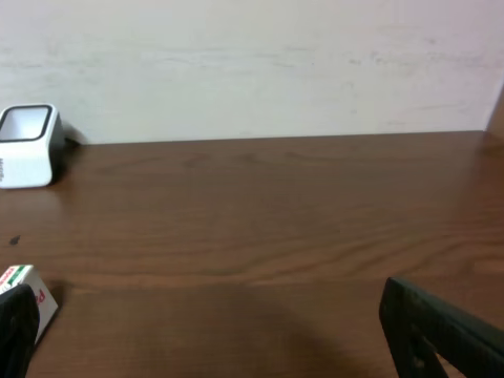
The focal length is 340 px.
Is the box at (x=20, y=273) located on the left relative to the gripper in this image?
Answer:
Yes
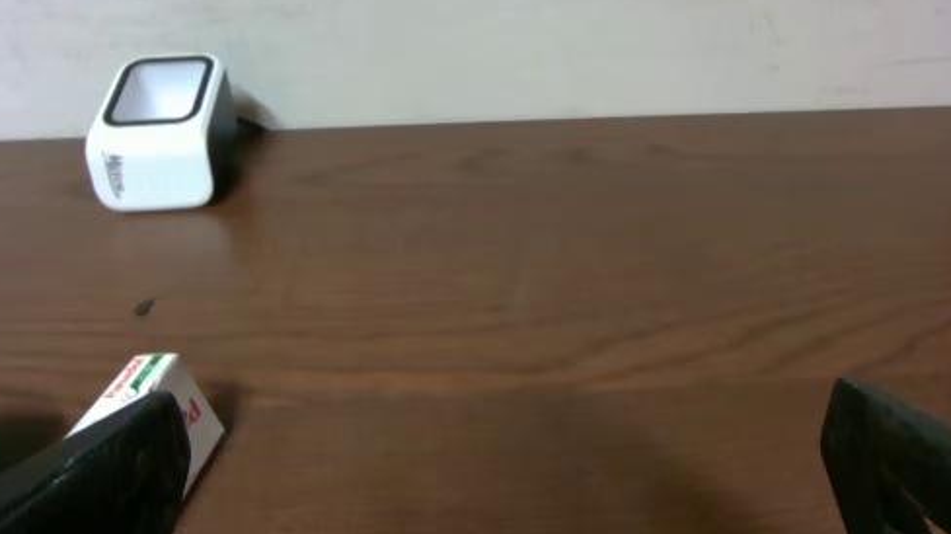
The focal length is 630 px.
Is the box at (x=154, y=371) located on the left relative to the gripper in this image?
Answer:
Yes
